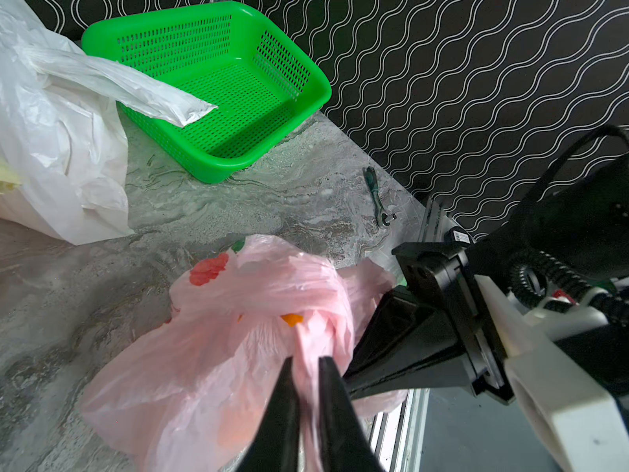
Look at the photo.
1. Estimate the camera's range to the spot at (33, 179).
Roughly 9 inches.
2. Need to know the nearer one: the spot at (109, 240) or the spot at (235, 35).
It's the spot at (109, 240).
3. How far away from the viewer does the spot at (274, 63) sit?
About 23 inches from the camera.
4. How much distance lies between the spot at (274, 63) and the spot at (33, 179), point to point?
~20 inches
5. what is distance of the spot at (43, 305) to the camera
That's 11 inches.
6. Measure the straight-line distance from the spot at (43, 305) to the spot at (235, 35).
Approximately 22 inches.
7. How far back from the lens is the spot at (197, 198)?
16 inches or so.
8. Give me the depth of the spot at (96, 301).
It's roughly 12 inches from the lens.
